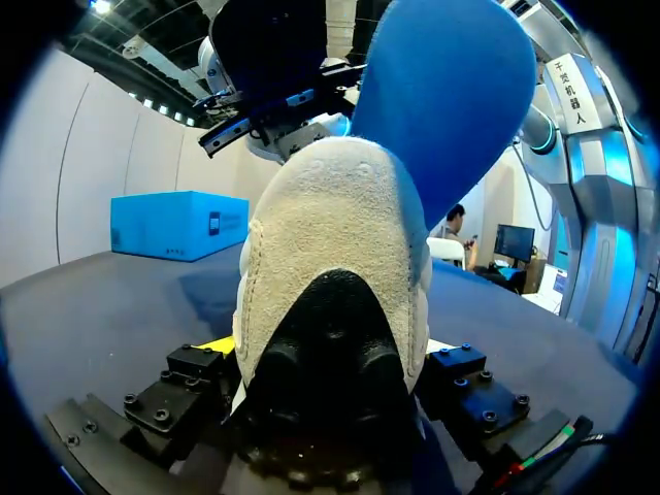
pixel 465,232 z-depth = 2.018 meters
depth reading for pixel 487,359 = 0.137 meters
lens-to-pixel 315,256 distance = 0.077 meters
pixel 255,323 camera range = 0.074 meters
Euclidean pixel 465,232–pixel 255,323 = 2.476 meters
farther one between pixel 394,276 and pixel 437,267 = Pixel 437,267
